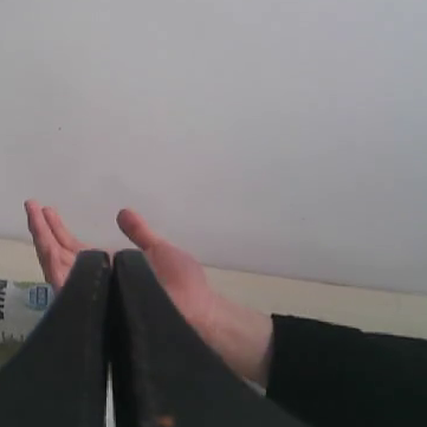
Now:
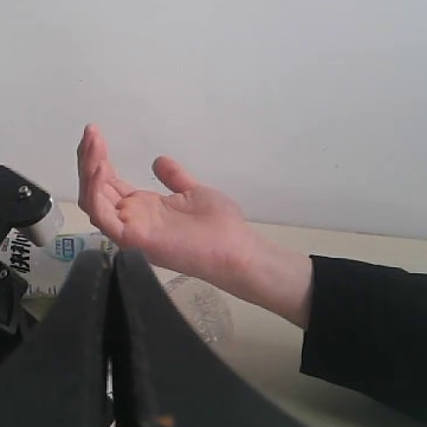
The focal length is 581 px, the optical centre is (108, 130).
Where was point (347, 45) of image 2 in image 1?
[314, 104]
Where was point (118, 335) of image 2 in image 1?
on the gripper
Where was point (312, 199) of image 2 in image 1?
[280, 248]
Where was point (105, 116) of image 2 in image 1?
[83, 161]
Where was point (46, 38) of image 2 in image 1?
[28, 85]
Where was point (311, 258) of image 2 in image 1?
[272, 318]
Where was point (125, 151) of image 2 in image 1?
[102, 196]
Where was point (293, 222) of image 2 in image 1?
[262, 271]
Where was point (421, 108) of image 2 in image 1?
[383, 166]
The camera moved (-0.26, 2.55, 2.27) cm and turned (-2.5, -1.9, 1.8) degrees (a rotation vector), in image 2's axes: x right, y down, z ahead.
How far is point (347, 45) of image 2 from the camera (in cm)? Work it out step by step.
Same point in image 1: (314, 104)
Lens distortion: small
Without the rotation = (314, 104) rotated by (2.5, 1.9, -1.8) degrees = (335, 71)
Parallax in y = 71 - 45 = 26 px
Pixels from centre = 71 - 130 = -59 px
Depth = (focal length · move down - pixels from centre · move ahead) / parallax = (581 · 2.55 - (-59) · 2.27) / 26 = (1481.55 - (-133.93)) / 26 = 1615.48 / 26 = 62.1 cm
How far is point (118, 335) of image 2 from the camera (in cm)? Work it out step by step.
Same point in image 1: it moves with the camera, so can't triangulate
Depth by eye ≈ 9.6 cm
